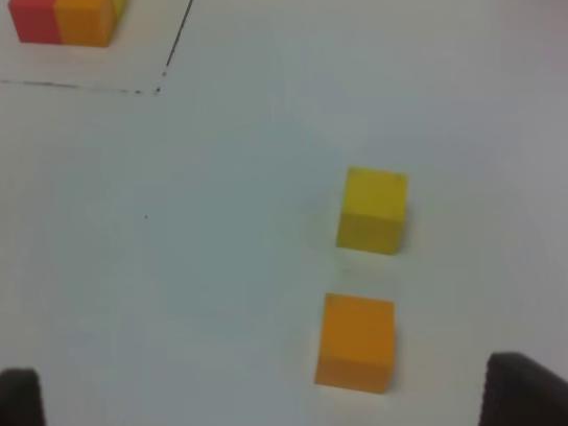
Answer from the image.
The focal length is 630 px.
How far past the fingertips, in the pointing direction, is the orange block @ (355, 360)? ~194 mm
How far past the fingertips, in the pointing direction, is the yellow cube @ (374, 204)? ~288 mm
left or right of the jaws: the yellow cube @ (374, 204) right
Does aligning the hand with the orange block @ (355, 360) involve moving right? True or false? true
